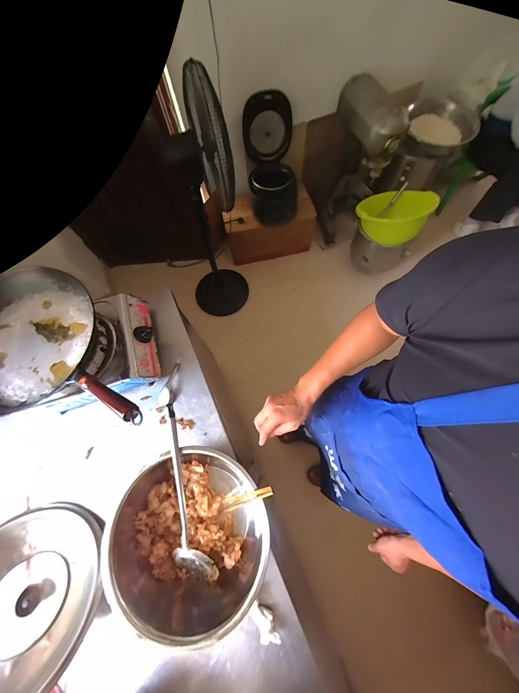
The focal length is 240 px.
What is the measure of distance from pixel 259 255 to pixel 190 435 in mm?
1474

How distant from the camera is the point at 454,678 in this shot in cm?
110.3

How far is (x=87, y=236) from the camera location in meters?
1.609

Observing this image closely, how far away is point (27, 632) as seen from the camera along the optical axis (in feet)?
1.665

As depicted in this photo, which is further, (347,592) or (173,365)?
(347,592)

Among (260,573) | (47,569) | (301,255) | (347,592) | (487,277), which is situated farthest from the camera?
(301,255)

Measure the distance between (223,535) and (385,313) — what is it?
1.961 feet

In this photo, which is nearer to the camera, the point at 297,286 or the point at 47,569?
the point at 47,569

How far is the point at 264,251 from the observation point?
1.758 meters

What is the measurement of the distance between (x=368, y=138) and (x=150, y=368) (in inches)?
62.41

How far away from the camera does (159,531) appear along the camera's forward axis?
568mm

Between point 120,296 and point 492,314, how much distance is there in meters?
0.828

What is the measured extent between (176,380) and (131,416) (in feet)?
1.019

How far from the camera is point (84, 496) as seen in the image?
628mm

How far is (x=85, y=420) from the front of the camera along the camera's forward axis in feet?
2.272

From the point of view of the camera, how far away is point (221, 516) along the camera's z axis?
0.592 m

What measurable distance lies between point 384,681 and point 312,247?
2487 mm

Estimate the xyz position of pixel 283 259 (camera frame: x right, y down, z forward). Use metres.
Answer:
(0.183, -0.667, 1.818)

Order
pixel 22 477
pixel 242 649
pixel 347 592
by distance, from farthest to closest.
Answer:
pixel 347 592 > pixel 22 477 > pixel 242 649

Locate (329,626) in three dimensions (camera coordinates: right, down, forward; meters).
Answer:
(0.367, 1.461, 1.238)

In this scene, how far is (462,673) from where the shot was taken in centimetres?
110.6

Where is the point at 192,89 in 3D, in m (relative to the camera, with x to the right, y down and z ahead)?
(-0.219, -0.835, 0.772)
